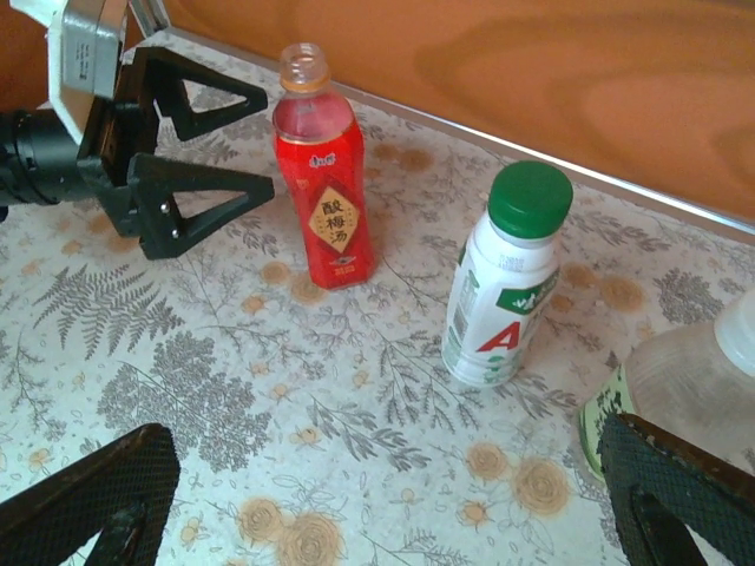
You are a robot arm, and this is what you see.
### Leave the rightmost of the two items and take the other. Which one gets taken, the white bottle seen at (507, 271) or the red plastic bottle seen at (319, 135)?
the red plastic bottle

### Suppose the white cap seen at (735, 323) gets carried past the red plastic bottle seen at (319, 135) to its far side. Would it go right or left across the image?
left

### In a horizontally flipped copy of this photo, is the white cap seen at (735, 323) to the left or right of the white bottle seen at (507, 271)?
left

### Suppose someone insists the white cap seen at (735, 323) is not closer to the camera than the red plastic bottle seen at (319, 135). Are they right or wrong?
wrong

### A rangefinder aimed at the white cap seen at (735, 323) accidentally measured the red plastic bottle seen at (319, 135) instead. Is the resulting reading for the white cap seen at (735, 323) too low or too high?
too high

